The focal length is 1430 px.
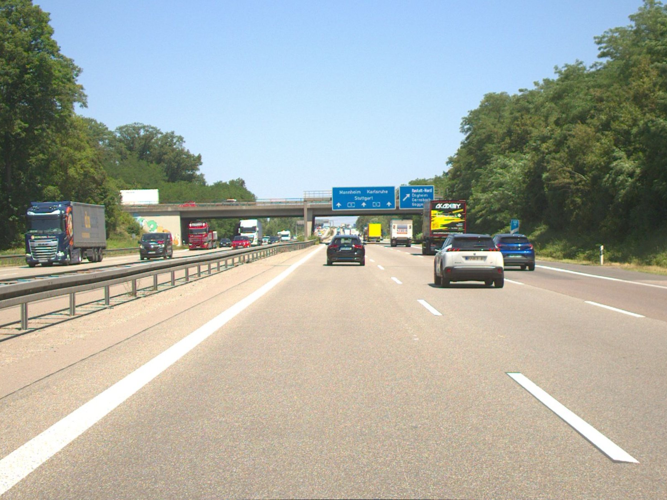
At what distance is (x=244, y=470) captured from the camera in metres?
9.20

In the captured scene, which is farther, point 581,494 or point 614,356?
point 614,356

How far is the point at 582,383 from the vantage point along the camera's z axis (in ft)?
47.9

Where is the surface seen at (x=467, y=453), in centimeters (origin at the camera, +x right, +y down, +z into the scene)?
(92, 140, 989)

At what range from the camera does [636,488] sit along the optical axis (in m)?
8.62

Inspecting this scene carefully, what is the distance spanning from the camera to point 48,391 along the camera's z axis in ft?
44.6

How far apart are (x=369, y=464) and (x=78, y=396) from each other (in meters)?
4.62

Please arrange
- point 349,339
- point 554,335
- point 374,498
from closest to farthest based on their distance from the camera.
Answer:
point 374,498
point 349,339
point 554,335

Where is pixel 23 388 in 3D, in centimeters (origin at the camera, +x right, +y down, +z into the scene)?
(-298, 132, 1376)

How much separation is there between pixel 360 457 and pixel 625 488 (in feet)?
6.43

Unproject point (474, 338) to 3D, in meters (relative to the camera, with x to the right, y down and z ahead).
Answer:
(2.02, 1.27, 20.50)

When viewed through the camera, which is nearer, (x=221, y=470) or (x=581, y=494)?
(x=581, y=494)

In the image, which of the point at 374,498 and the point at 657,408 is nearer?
the point at 374,498

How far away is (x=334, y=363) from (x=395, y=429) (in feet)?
18.4

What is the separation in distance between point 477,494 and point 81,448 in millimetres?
3126

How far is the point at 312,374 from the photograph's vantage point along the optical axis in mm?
15350

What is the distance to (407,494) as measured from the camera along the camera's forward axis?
835 centimetres

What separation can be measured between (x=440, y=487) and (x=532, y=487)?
22.8 inches

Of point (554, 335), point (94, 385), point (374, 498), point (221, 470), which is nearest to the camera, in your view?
point (374, 498)

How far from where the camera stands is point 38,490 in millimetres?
8450

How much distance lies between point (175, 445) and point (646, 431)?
3.68 m

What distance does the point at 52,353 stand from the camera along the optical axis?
17.6 meters

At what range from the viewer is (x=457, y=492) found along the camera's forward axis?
8.55 m
